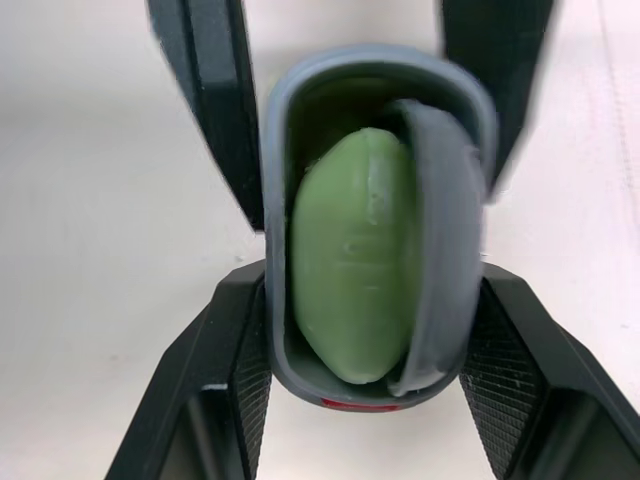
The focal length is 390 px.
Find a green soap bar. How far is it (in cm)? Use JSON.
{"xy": [354, 225], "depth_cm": 6.1}
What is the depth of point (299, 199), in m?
0.068
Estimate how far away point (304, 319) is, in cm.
6.9
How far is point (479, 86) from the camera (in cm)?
6.5
